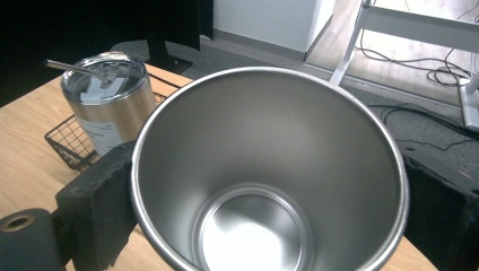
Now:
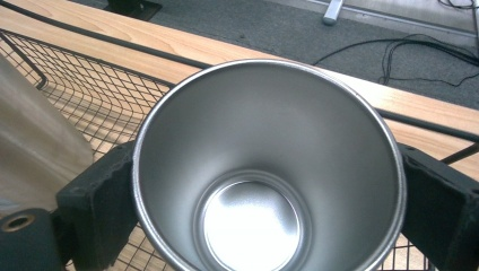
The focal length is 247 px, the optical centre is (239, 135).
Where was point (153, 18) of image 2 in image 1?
[183, 72]
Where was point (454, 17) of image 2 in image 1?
[442, 92]
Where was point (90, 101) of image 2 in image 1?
hidden
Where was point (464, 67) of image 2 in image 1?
[451, 134]
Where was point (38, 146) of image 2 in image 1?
hidden
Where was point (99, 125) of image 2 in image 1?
hidden
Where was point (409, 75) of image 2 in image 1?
[402, 136]
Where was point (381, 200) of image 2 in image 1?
on the gripper
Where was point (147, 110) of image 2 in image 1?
hidden
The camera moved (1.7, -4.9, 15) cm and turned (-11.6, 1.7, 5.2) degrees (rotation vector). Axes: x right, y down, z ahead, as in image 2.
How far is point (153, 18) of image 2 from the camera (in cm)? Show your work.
Same point in image 1: (183, 72)
Lens distortion: small
With the camera's turn undone = (183, 72) rotated by (11.6, -1.7, -5.2) degrees = (162, 21)
Disparity in x = 162 - 153 = 9 px, too small to triangulate
Depth by eye: about 139.6 cm
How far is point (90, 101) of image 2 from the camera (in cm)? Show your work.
Same point in image 1: hidden, so can't triangulate
Depth by eye: about 27.4 cm
